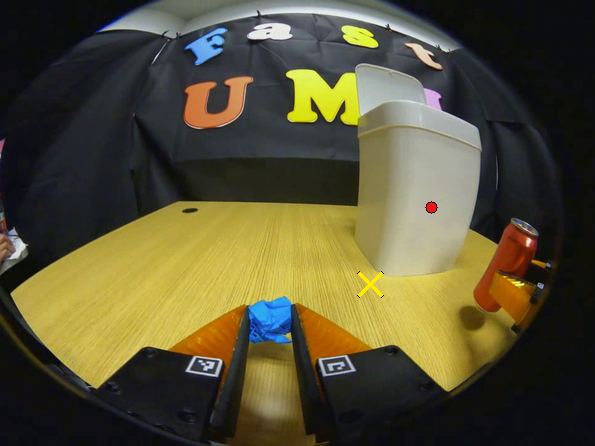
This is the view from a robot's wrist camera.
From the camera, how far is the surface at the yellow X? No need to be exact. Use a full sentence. The camera is separated from the surface at the yellow X by 247 millimetres.
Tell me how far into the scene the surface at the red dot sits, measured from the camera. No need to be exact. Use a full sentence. The depth of the surface at the red dot is 224 millimetres.
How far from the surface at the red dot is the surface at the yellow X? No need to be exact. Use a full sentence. The direct distance between the surface at the yellow X and the surface at the red dot works out to 145 millimetres.
